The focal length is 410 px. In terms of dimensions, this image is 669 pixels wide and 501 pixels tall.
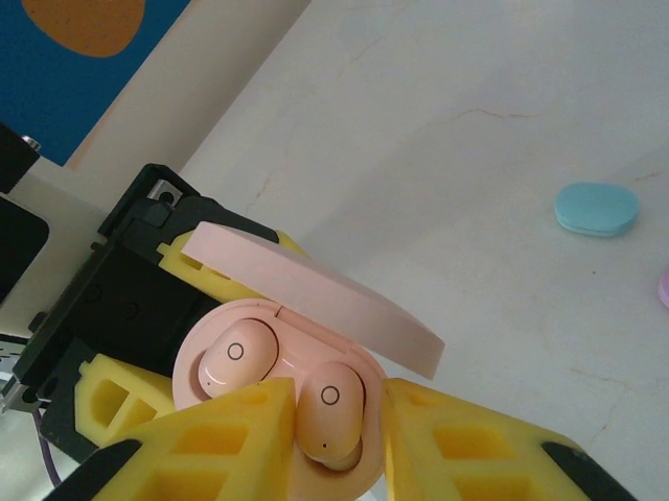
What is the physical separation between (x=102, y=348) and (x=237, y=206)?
0.47 m

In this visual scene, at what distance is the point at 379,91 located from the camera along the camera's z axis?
541mm

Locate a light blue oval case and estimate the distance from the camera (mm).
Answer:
(596, 209), 334 mm

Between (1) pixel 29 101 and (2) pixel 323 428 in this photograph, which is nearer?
(2) pixel 323 428

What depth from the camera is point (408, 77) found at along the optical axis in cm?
52.7

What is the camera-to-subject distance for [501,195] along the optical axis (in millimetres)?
405

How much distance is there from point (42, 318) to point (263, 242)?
0.11 m

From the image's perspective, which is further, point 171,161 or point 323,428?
point 171,161

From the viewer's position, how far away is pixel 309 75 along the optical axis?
2.056 ft

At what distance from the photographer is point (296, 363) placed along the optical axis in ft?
0.32

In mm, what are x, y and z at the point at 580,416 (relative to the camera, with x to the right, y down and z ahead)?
(186, 125, 305)

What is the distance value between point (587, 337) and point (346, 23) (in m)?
0.56

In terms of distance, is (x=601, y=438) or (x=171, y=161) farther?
(x=171, y=161)

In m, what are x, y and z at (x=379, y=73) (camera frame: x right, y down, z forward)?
(0.064, -0.240, 0.555)

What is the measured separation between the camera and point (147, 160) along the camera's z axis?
0.70 meters

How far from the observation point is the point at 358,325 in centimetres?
7.2

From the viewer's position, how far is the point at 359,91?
56.1 cm

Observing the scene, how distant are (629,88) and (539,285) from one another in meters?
0.21
